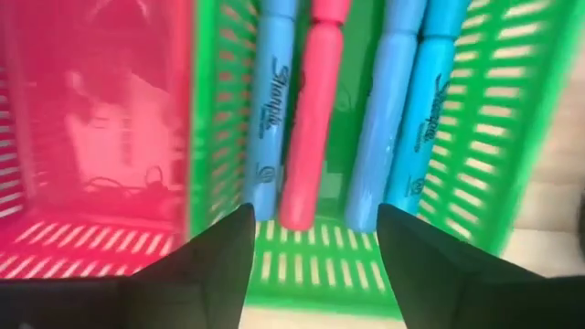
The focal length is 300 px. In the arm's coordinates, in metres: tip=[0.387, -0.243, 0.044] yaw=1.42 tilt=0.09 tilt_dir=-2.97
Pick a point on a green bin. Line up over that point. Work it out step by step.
Green bin: at (344, 137)
Going straight down, the gripper lands at: (314, 186)
Error right in the picture ≈ 0.015 m
Error up in the picture ≈ 0.021 m
Picture right, in the arm's axes = (cos(yaw), sin(yaw)) = (cos(1.42), sin(1.42)) = (0.150, 0.989)
Picture up, in the arm's axes = (-sin(yaw), cos(yaw)) = (-0.989, 0.150)
Move = error right * picture right + error up * picture up = 0.015 * (0.150, 0.989) + 0.021 * (-0.989, 0.150) = (-0.019, 0.018) m
Target = tip + move = (0.387, -0.243) + (-0.019, 0.018) = (0.368, -0.225) m
Distance to move = sqrt((-0.019)^2 + 0.018^2) = 0.026 m
Lined up before the move (within 0.02 m)? 0.026 >= 0.02, so no
